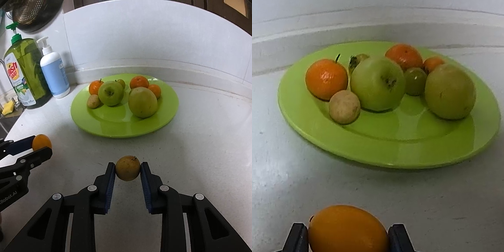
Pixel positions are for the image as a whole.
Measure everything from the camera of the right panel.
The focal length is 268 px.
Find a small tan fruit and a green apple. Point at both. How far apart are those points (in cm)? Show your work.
Small tan fruit: pixel (345, 106), depth ≈ 22.0 cm
Green apple: pixel (378, 84), depth ≈ 21.7 cm
Difference across the image ≈ 3.4 cm
Depth difference = 22.0 - 21.7 = 0.3 cm
Straight-line distance = sqrt(difference across the image^2 + depth difference^2) = sqrt(3.4^2 + 0.3^2) = 3.4 cm
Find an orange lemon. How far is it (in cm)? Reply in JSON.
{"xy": [349, 241], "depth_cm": 10.9}
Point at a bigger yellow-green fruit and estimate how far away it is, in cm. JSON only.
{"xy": [450, 91], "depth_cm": 21.3}
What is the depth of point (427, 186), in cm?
19.3
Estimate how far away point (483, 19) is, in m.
0.374
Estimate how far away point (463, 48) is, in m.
0.386
